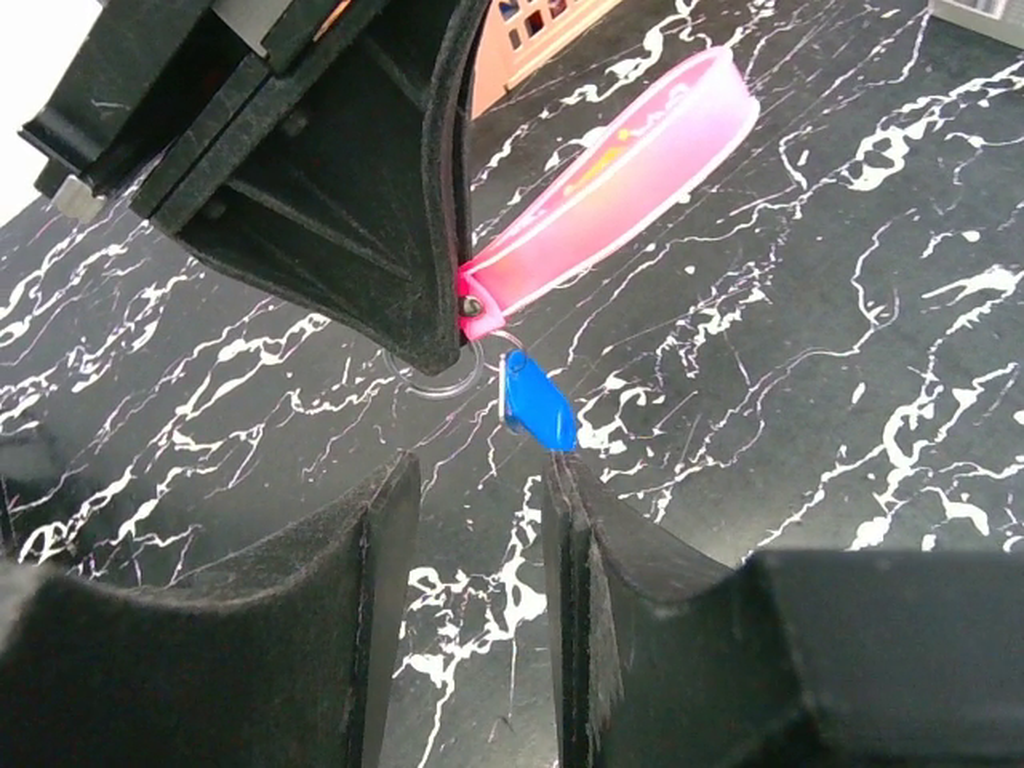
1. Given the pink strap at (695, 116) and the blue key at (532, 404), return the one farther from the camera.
blue key
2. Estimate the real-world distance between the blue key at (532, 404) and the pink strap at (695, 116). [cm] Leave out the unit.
8.7
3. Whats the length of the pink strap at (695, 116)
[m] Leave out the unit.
0.092
